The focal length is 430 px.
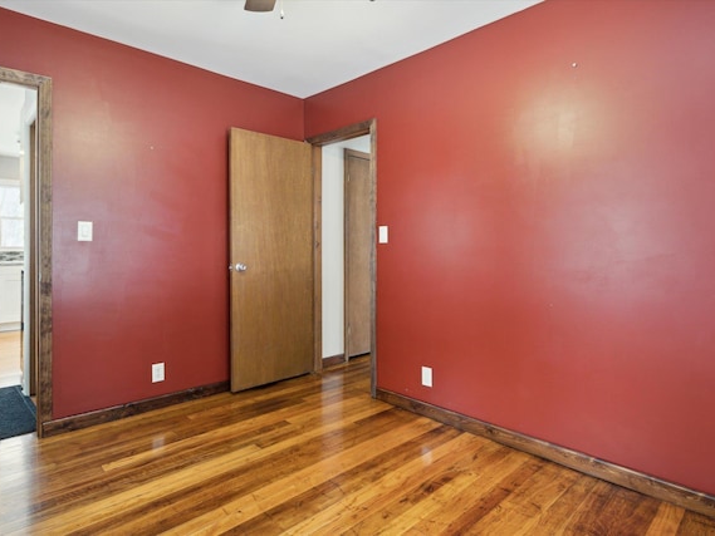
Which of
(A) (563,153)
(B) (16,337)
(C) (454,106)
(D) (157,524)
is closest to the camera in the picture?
(D) (157,524)

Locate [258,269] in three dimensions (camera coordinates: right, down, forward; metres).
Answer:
(-0.80, 0.01, 3.47)

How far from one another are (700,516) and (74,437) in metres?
3.26

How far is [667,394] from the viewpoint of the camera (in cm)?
191

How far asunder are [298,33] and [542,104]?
156 centimetres

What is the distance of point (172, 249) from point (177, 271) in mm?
169

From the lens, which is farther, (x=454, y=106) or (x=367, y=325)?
(x=367, y=325)

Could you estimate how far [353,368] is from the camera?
408cm

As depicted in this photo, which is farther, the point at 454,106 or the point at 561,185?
the point at 454,106

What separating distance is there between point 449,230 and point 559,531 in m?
1.69

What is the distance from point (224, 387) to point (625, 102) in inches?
127

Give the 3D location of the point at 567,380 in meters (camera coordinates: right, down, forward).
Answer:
(1.10, 0.59, 2.23)

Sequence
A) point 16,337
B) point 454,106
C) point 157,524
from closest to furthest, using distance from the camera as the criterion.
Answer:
point 157,524
point 454,106
point 16,337

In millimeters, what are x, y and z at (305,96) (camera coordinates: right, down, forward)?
(-460, -1540, 3831)

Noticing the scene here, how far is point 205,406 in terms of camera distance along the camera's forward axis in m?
3.12

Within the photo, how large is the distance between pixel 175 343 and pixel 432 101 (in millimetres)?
2502

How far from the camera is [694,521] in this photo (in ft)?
5.78

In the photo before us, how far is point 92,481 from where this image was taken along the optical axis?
2.09 meters

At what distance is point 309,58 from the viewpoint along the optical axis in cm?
306

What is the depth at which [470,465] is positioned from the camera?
88.1 inches

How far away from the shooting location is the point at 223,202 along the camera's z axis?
11.1 ft

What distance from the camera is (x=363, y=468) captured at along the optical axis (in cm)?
220

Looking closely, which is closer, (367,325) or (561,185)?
(561,185)
